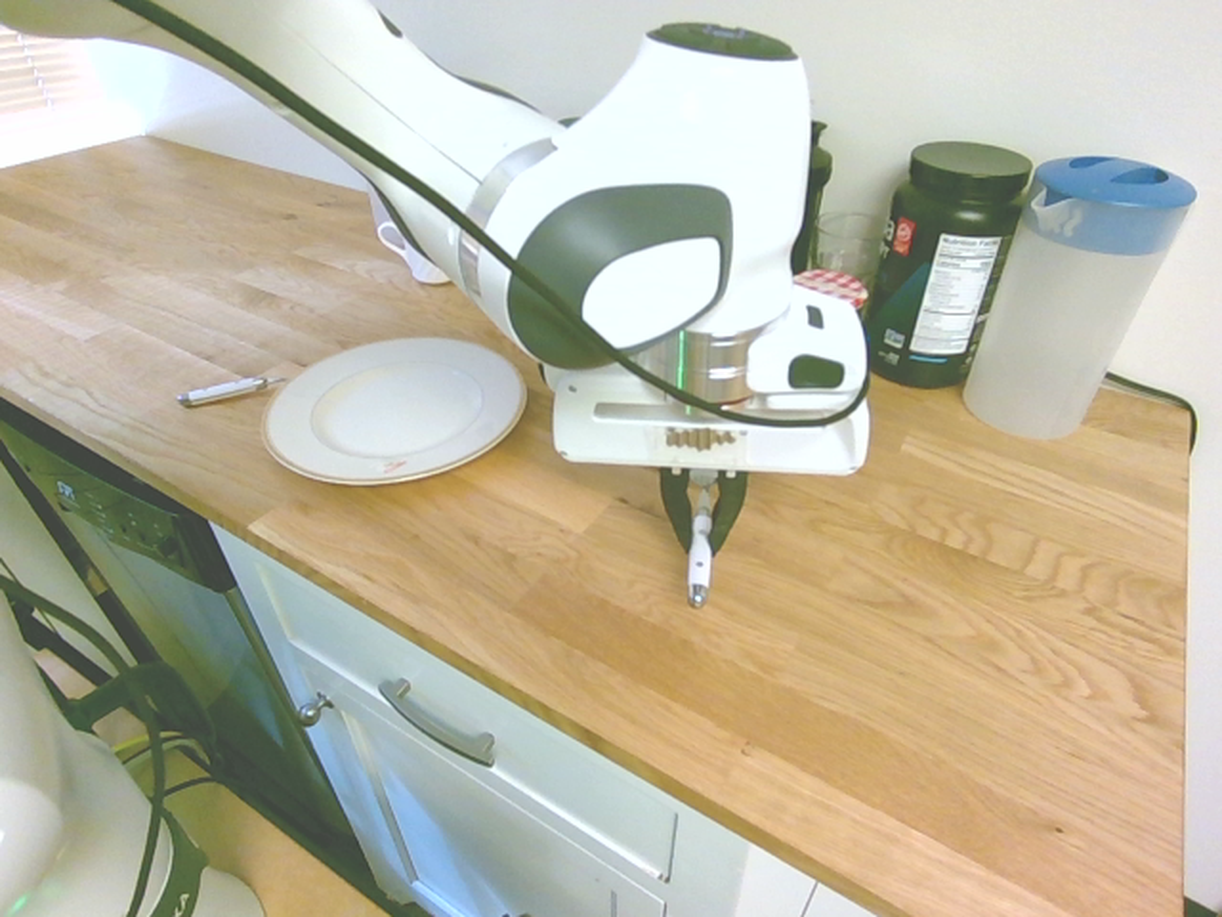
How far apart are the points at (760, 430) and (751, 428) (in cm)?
0.6
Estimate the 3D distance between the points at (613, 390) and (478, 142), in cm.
16.6
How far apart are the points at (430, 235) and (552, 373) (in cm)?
13.2
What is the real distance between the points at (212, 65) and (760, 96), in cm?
21.7
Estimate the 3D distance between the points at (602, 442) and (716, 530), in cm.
11.4
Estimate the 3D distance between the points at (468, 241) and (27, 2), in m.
0.163
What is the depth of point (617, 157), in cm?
30.1
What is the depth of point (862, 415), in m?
0.432
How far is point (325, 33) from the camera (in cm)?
30.4
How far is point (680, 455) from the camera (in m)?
0.480
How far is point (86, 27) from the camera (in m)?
0.204
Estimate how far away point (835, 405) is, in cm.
43.4
